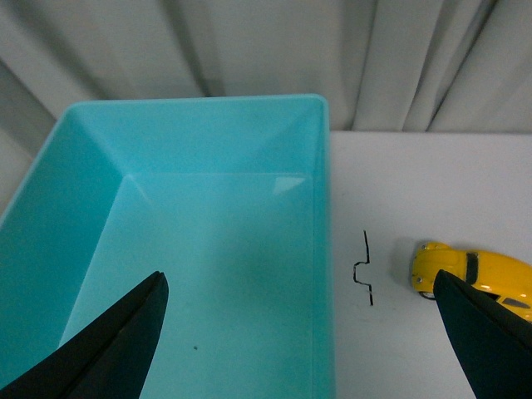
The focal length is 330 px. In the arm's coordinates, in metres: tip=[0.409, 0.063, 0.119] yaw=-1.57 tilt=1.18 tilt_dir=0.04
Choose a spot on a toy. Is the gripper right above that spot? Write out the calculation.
Toy: pixel (474, 269)
Spot straight below the gripper: (294, 384)
Gap right in the picture ~ 0.144 m
Gap up in the picture ~ 0.073 m
Picture right, in the arm's axes = (cos(yaw), sin(yaw)) = (cos(-1.57), sin(-1.57)) = (0.001, -1.000)
Picture up, in the arm's axes = (-sin(yaw), cos(yaw)) = (1.000, 0.001)
Move = gap right * picture right + gap up * picture up = 0.144 * (0.001, -1.000) + 0.073 * (1.000, 0.001) = (0.073, -0.144) m
Target = tip + move = (0.409, 0.063) + (0.073, -0.144) = (0.482, -0.081) m
Length of the move = sqrt(0.073**2 + (-0.144)**2) = 0.161 m
Lined up (within 0.02 m)? 0.161 >= 0.02, so no
